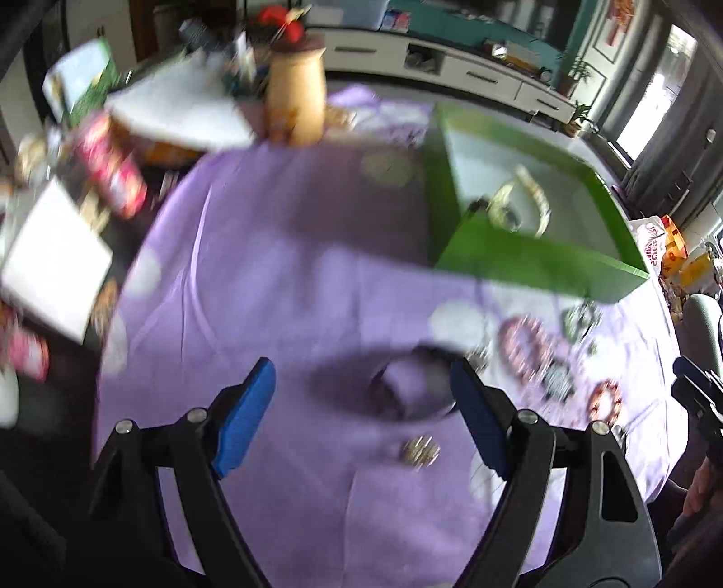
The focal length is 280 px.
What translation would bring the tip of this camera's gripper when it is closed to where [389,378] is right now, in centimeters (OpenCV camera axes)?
(2.0, 3.1, 6.0)

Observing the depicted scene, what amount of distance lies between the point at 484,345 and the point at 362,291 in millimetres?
112

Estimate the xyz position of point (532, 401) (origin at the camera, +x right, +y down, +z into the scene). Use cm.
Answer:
(14.6, 9.9, 19.1)

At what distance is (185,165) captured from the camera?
276mm

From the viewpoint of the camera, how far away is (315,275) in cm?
22.4

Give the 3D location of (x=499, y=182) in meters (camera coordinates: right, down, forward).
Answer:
(0.187, -0.143, 0.327)

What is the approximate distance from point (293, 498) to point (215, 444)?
0.125 m

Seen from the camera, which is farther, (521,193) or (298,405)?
(521,193)

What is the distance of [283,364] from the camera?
186 mm

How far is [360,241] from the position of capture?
247 millimetres

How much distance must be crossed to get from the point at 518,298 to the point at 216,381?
0.272m

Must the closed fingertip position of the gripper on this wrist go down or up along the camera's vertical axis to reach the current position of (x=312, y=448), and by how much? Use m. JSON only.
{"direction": "down", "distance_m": 0.072}

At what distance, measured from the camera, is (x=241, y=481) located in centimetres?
14.0

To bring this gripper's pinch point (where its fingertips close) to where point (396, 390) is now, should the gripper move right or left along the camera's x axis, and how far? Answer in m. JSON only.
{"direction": "right", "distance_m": 0.025}

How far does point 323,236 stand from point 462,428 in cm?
19.7

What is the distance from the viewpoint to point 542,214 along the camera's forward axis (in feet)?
0.756

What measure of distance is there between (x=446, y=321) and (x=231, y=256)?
0.191m

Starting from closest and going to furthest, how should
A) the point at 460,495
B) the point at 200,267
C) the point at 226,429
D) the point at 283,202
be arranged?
the point at 226,429
the point at 460,495
the point at 200,267
the point at 283,202

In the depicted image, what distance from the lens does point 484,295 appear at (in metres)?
0.237

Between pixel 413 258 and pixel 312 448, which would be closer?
pixel 312 448

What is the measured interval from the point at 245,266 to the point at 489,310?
21.6 cm

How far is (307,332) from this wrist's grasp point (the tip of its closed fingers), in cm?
8.0

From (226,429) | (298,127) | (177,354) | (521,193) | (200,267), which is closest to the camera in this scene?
(226,429)

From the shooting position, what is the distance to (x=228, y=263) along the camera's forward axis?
219 mm

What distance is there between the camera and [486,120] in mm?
284

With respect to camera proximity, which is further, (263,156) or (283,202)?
(263,156)

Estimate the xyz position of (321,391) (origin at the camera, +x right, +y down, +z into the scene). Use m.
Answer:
(-0.028, 0.072, 0.180)
